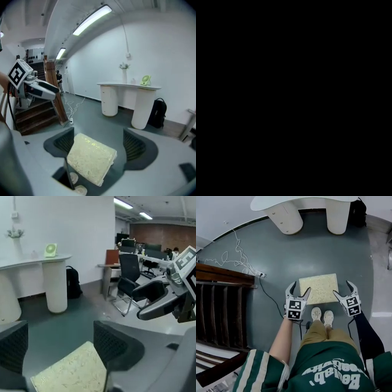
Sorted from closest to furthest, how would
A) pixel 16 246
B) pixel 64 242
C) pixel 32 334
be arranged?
pixel 16 246 → pixel 32 334 → pixel 64 242

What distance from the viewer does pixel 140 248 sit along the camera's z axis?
4560 mm

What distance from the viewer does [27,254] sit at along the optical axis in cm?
111.6

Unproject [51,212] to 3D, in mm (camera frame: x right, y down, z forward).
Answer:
(-673, -1397, 1059)

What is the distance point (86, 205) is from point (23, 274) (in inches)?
76.52

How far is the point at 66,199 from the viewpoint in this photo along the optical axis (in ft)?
3.65

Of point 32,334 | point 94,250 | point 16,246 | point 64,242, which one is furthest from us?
point 94,250

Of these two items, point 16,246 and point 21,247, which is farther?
point 21,247

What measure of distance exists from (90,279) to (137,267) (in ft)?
3.84

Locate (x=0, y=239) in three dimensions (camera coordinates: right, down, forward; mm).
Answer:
(-1401, -794, 710)

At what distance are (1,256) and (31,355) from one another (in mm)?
1513

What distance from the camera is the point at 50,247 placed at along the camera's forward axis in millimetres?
887

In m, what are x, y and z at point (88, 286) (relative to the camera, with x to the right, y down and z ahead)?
(-0.243, -0.185, 2.392)

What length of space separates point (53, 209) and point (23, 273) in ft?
4.25

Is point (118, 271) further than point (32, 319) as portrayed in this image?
Yes

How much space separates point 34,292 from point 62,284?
35.04 inches

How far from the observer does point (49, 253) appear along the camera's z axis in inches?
34.69

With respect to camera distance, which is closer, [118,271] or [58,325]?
[58,325]

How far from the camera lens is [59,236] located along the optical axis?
1.37 meters

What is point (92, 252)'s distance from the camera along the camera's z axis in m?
2.07

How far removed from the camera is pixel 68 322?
129.9 cm

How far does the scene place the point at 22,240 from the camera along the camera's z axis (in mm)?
960

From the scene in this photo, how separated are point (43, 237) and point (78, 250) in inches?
31.60
